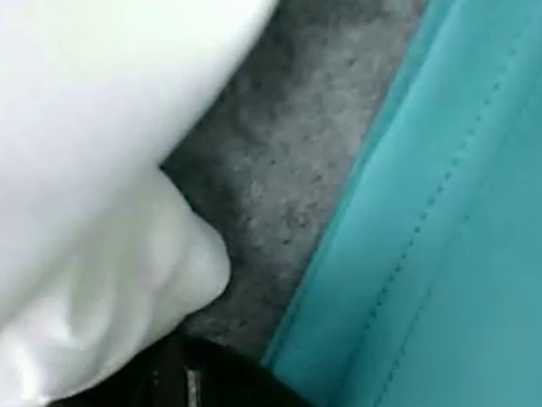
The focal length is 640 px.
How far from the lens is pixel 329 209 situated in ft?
0.380

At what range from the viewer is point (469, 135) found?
11.5cm

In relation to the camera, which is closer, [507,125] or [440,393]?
[507,125]

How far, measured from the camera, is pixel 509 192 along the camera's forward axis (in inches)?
4.76

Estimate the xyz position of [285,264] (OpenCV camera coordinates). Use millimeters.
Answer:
(3, 11, 119)

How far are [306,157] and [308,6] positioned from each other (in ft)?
0.080

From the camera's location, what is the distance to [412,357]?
0.479 feet

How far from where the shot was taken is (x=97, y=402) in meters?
0.124

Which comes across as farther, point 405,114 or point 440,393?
point 440,393

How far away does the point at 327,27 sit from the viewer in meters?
0.104

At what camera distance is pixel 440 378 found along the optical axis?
144mm

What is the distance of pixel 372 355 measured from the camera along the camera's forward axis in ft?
0.491

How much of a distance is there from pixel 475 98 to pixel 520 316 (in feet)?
0.157

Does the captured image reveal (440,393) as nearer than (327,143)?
No

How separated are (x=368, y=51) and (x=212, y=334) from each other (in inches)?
2.45

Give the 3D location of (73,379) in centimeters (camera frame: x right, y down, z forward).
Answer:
(-3.8, 3.4, 12.0)

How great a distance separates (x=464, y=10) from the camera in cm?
10.7

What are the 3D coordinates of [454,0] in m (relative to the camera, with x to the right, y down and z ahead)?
(0.028, -0.032, 0.106)

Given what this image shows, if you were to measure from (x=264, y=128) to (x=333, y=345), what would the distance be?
0.190 feet

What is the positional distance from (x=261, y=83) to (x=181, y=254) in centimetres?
3.8
